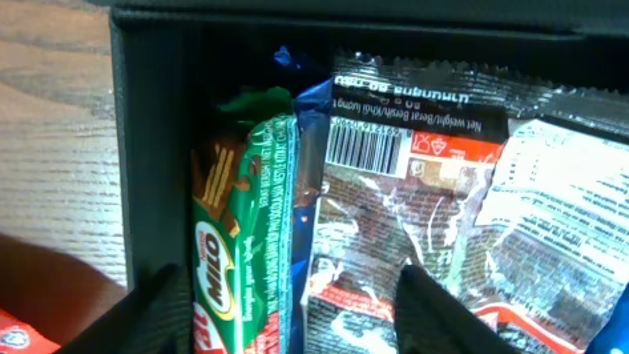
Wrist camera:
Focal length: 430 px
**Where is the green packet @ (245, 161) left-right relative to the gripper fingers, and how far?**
Roughly 10 millimeters to the left.

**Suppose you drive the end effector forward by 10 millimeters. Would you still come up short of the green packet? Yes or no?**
yes

